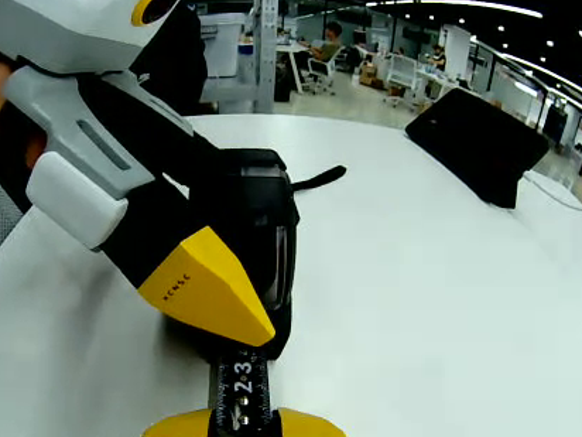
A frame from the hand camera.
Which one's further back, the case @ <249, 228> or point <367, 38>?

point <367, 38>

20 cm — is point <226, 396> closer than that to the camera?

yes

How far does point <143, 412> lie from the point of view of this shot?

Maybe 10.6 cm.

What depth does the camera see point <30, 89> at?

Point <30, 89> sits about 6.7 cm away.

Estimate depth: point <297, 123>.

About 45.9 cm from the camera.

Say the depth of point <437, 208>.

Roughly 29.9 cm.

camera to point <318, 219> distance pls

Approximately 24.9 cm.

